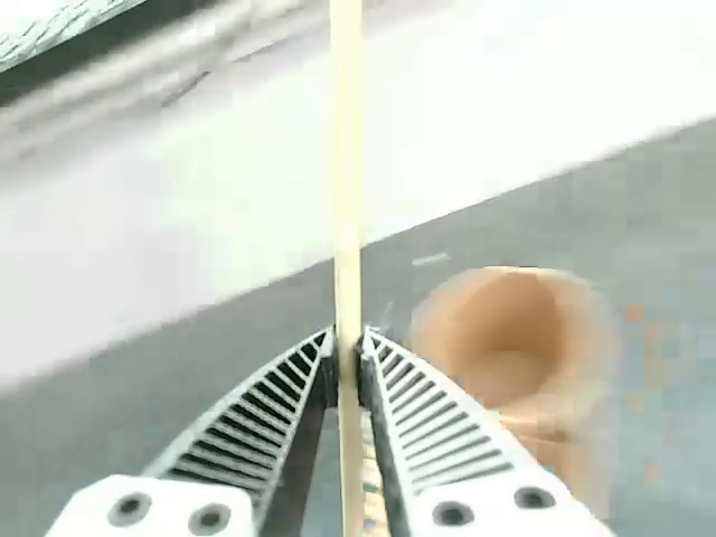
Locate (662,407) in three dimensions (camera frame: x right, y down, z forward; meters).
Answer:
(0.236, 0.109, 0.382)

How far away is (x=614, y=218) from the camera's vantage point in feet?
1.644

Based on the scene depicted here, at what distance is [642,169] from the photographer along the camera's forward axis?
1.749 feet

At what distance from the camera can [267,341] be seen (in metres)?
0.509

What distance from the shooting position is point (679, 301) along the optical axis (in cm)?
43.3

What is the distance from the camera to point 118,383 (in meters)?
0.509

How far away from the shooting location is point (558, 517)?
7.0cm

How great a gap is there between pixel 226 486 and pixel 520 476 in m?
0.047

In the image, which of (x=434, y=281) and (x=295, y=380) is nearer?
(x=295, y=380)

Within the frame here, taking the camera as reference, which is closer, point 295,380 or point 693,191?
point 295,380

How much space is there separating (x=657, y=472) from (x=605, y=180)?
0.298 metres

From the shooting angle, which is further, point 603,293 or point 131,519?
point 603,293

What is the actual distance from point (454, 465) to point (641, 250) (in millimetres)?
467

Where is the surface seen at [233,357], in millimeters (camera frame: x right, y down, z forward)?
(-114, 94, 505)

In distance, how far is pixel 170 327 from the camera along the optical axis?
1.775ft

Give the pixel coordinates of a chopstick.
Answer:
(346,201)

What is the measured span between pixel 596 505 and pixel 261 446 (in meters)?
0.349

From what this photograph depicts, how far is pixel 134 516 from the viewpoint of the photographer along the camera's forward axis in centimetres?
7.2
